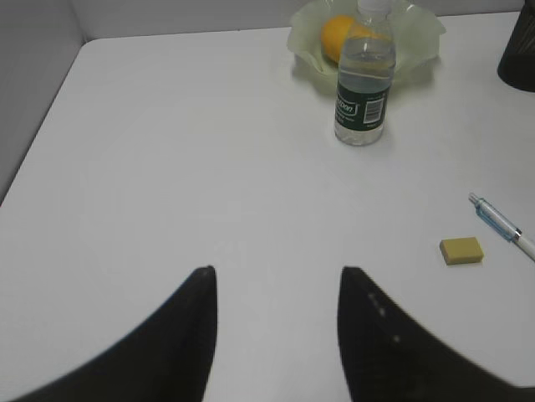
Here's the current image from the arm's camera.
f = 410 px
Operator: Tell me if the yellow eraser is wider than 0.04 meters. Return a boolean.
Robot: false
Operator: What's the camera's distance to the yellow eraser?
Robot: approx. 0.381 meters
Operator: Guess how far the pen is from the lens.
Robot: approx. 0.410 meters
